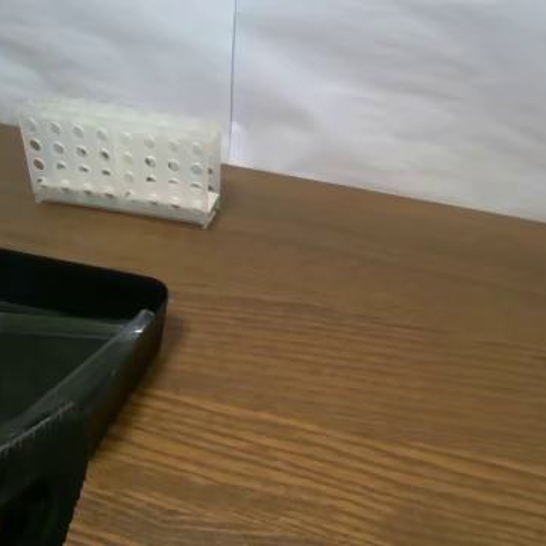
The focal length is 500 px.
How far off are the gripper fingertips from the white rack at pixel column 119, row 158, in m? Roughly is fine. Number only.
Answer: 0.44
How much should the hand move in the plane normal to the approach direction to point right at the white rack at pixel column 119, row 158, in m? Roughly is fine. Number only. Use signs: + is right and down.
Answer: [-0.20, 0.05]
